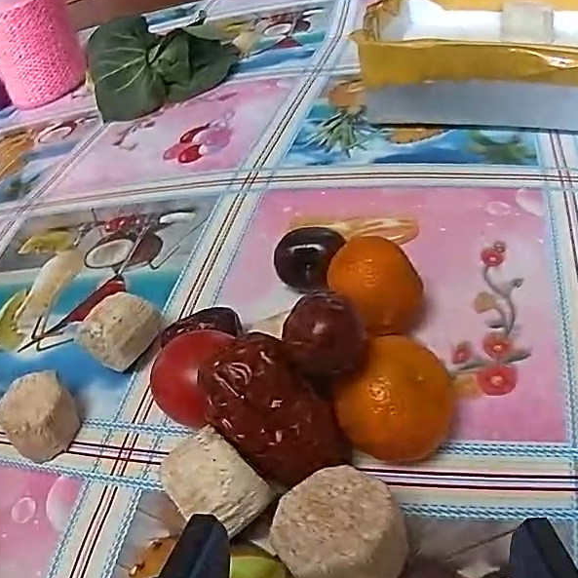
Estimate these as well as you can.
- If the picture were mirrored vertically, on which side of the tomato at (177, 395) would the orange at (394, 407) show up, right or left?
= right
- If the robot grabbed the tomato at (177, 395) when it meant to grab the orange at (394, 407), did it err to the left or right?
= left
